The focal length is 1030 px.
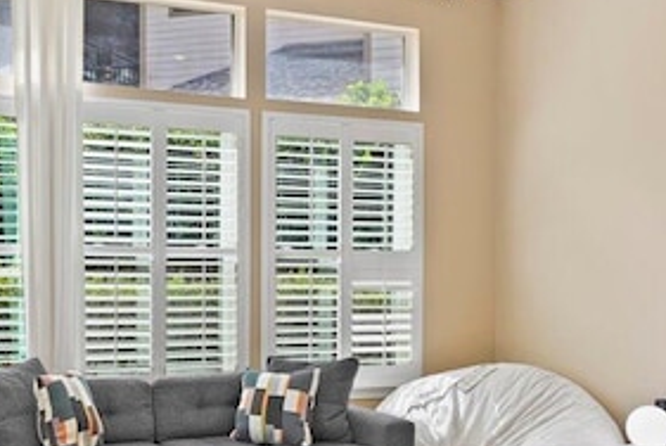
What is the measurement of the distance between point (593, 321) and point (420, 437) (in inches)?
49.8

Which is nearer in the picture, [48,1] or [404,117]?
[48,1]

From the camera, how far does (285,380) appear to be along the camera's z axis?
545 centimetres

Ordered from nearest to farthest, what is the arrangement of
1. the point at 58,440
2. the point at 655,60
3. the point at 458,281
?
the point at 58,440 → the point at 655,60 → the point at 458,281

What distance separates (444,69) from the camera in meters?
6.91

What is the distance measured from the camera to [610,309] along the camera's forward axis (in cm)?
611

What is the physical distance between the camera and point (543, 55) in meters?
6.70

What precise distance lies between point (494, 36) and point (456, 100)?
0.54 metres

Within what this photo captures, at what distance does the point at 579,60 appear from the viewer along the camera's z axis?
6399 mm

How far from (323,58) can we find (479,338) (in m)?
2.15

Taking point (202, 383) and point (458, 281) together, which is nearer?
point (202, 383)

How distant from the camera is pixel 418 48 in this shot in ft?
22.4

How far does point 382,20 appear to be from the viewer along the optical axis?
263 inches

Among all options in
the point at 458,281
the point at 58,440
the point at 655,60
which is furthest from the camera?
the point at 458,281

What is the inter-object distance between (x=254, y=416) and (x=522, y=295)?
2249 millimetres

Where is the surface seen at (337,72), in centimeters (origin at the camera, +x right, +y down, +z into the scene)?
(3, -96, 661)

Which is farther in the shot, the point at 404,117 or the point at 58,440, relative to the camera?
the point at 404,117

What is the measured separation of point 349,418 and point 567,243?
1.86 metres

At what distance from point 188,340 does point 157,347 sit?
20 centimetres

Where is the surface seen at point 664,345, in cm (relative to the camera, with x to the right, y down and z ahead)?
(179, 66, 572)

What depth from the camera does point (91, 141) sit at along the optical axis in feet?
18.7

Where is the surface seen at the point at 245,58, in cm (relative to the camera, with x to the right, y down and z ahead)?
(-53, -99, 620)

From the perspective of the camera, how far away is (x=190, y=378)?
18.3 ft
